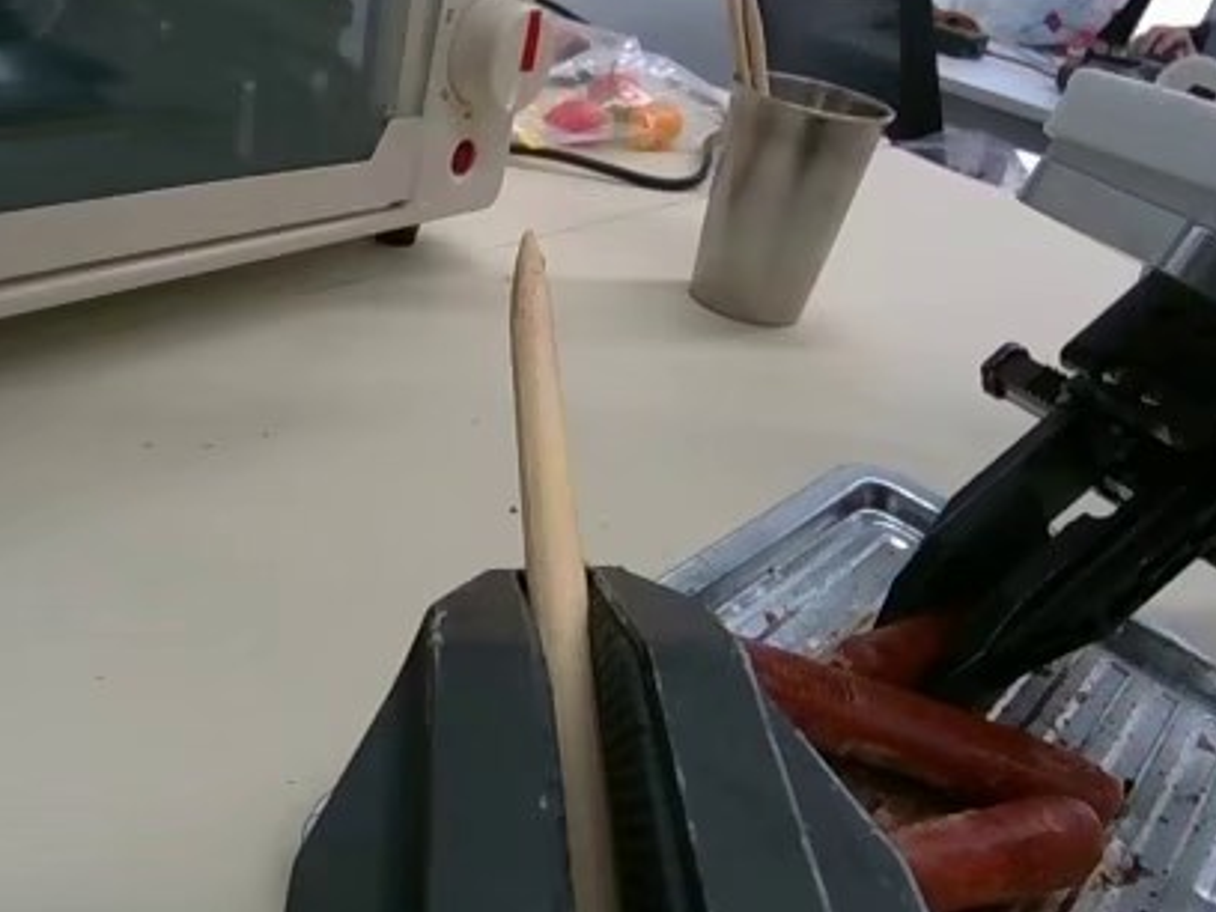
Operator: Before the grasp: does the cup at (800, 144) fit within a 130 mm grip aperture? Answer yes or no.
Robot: yes
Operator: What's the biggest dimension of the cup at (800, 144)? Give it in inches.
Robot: The estimated length of the cup at (800, 144) is 4.1 in.
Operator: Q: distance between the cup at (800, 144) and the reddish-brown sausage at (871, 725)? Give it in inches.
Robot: The direct distance between the cup at (800, 144) and the reddish-brown sausage at (871, 725) works out to 11.6 in.
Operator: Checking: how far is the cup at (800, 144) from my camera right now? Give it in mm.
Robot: The cup at (800, 144) has a depth from the camera of 464 mm.
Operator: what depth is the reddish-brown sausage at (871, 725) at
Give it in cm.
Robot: The range from the camera to the reddish-brown sausage at (871, 725) is 24.7 cm.
